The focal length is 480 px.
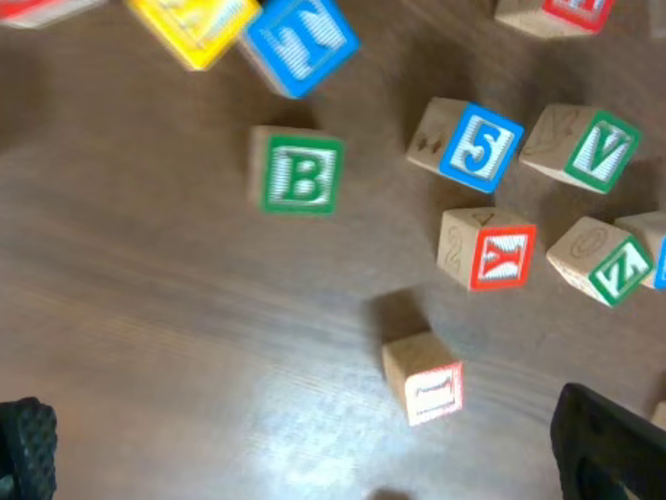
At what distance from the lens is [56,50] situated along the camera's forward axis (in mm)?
168

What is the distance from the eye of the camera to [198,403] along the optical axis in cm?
23.9

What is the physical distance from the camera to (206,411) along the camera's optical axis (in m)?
0.243

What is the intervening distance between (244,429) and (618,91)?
259mm

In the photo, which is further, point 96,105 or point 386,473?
point 386,473

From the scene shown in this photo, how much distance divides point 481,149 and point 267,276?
0.110m

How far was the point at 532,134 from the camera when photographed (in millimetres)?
240

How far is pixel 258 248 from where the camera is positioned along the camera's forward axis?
0.220 m

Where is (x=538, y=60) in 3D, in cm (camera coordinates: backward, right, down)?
(-22.9, 9.4, -8.8)

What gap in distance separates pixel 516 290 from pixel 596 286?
0.039 metres

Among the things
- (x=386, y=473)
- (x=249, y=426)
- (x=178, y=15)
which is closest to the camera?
(x=178, y=15)

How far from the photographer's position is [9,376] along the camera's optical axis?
0.205 metres

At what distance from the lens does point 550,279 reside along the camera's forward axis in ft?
0.914

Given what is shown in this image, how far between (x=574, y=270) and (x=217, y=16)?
20.7 cm

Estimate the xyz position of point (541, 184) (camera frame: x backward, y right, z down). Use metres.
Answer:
(-0.254, 0.106, -0.034)

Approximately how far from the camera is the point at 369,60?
0.205m

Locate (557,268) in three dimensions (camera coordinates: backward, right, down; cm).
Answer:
(-27.5, 12.4, 1.1)

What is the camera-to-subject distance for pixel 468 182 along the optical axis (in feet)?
0.671

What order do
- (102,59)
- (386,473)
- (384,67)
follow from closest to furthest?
1. (102,59)
2. (384,67)
3. (386,473)

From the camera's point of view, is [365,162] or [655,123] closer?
[365,162]

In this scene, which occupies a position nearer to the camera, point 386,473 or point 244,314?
point 244,314

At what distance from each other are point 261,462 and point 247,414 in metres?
0.036

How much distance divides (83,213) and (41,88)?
5.1cm
